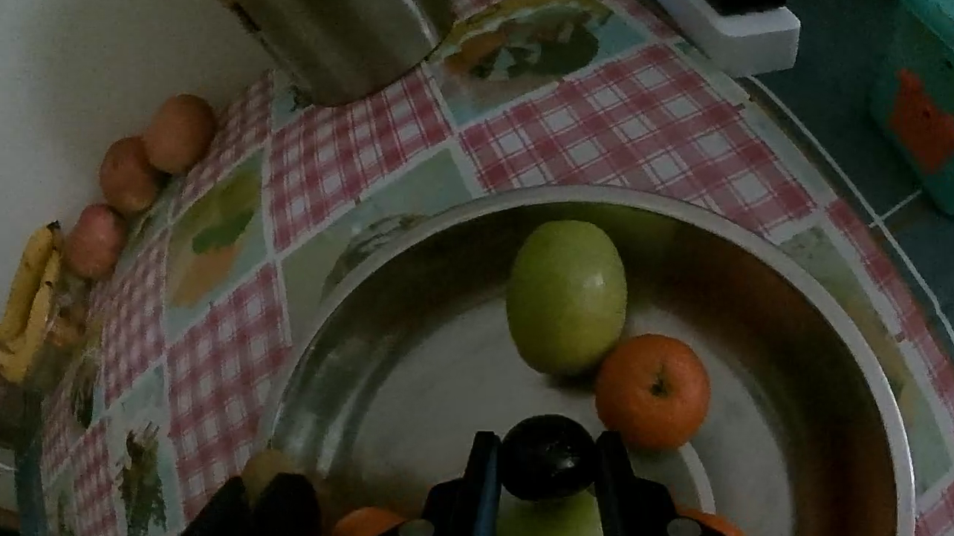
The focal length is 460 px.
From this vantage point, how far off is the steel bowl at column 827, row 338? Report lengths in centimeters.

Roughly 11.9 cm

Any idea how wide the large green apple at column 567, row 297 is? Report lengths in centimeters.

Roughly 3.9 cm

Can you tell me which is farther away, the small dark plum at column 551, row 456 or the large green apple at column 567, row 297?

The large green apple

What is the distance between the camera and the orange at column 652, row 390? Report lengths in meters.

Roughly 0.129 m

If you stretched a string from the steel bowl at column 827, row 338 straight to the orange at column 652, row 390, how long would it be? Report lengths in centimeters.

Roughly 5.7 cm

